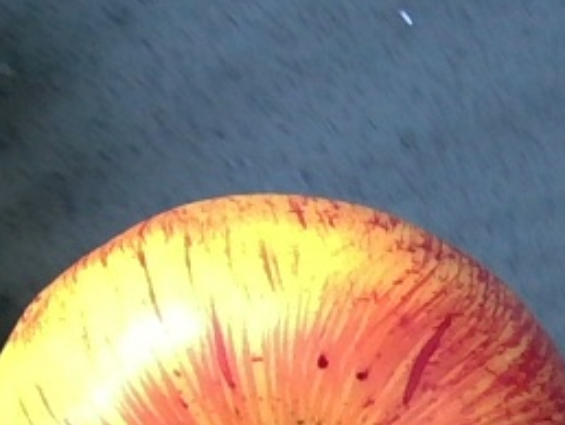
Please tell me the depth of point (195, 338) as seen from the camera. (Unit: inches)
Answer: 3.1 in, roughly.
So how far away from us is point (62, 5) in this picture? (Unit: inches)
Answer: Looks like 10.3 in.
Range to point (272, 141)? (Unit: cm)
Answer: It's about 29.2 cm away.
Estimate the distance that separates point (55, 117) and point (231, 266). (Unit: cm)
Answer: Looks like 18.5 cm.
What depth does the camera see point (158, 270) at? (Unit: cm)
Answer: Roughly 8.3 cm from the viewpoint.
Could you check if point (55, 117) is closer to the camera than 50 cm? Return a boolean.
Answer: true
